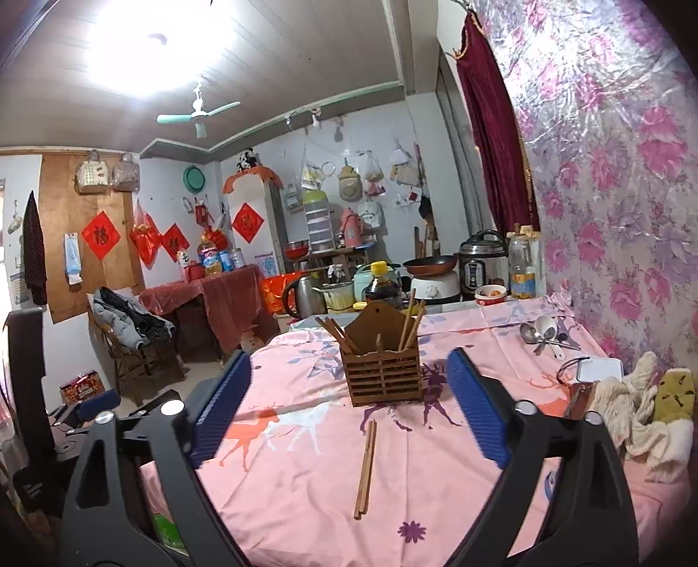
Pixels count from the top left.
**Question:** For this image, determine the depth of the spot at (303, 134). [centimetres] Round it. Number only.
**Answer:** 273

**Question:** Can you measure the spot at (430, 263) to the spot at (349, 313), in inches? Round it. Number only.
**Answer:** 17

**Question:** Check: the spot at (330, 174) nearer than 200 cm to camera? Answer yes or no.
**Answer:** no

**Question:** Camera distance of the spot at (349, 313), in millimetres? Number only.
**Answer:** 1165

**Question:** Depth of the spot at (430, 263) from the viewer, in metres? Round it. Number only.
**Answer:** 1.21

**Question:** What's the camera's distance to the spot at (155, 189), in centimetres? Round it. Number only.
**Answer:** 226

